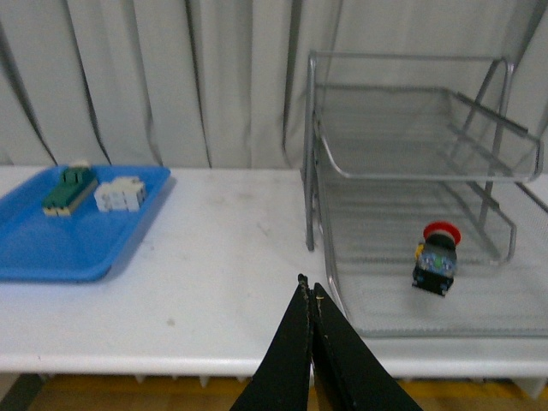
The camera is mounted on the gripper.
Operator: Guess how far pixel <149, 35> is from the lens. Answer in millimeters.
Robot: About 572 millimeters.
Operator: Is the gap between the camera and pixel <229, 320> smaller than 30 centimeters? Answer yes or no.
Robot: No.
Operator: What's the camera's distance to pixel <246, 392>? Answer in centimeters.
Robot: About 6.1 centimeters.
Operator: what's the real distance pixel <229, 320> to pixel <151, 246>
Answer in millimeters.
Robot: About 192 millimeters.
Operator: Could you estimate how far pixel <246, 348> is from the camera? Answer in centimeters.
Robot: About 37.2 centimeters.
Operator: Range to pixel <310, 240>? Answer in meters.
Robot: About 0.517 meters.
